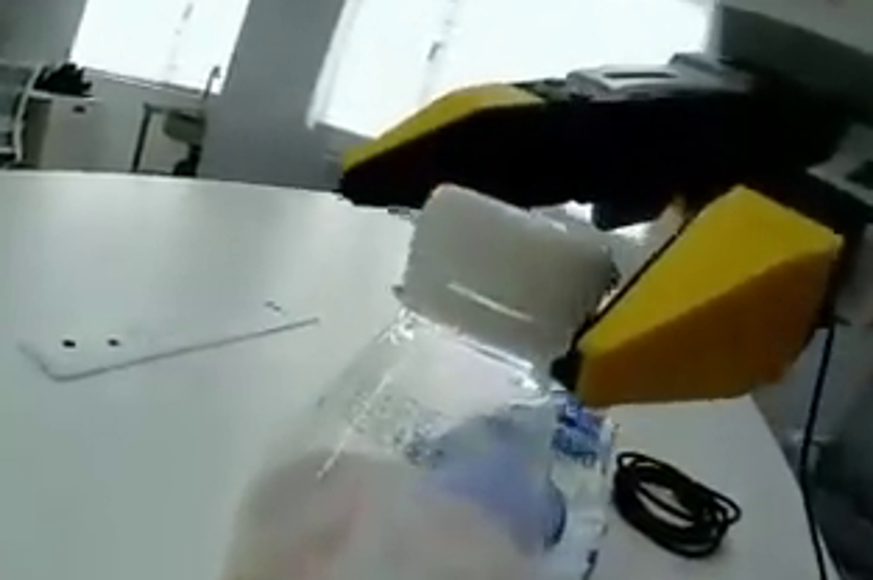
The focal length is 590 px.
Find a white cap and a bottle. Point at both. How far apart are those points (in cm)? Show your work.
White cap: at (500, 271), depth ≈ 8.0 cm
Bottle: at (403, 514), depth ≈ 8.5 cm
Difference across the image ≈ 3.8 cm
Depth difference = 8.5 - 8.0 = 0.5 cm
Distance = √(difference across the image² + depth difference²) = √(3.8² + 0.5²) = 3.8 cm
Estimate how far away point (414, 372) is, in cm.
8.8
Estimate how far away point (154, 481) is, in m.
0.27
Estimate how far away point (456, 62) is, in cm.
248.7
